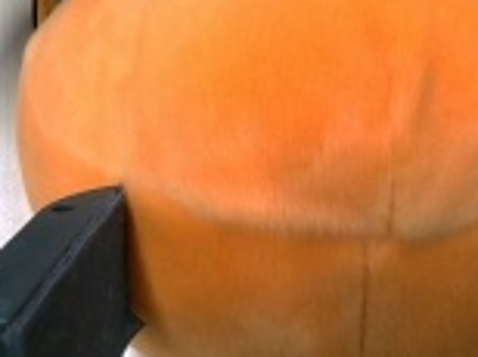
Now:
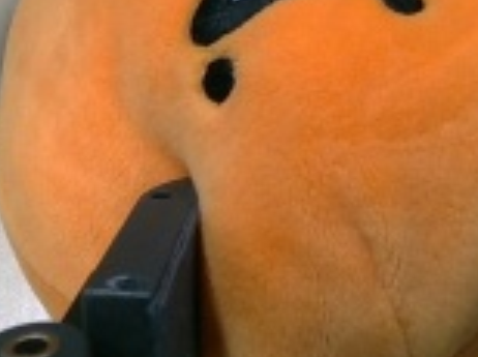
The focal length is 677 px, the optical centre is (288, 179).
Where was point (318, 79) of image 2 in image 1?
[300, 19]
